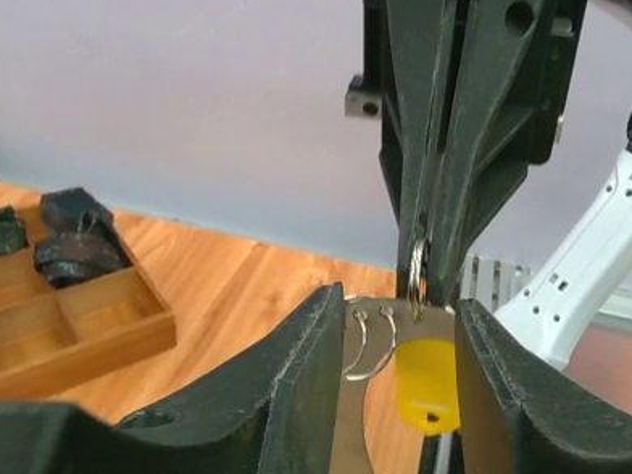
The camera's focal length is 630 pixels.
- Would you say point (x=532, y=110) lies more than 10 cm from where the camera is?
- Yes.
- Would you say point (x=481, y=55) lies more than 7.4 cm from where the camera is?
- Yes.
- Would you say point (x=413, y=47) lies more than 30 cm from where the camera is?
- No.
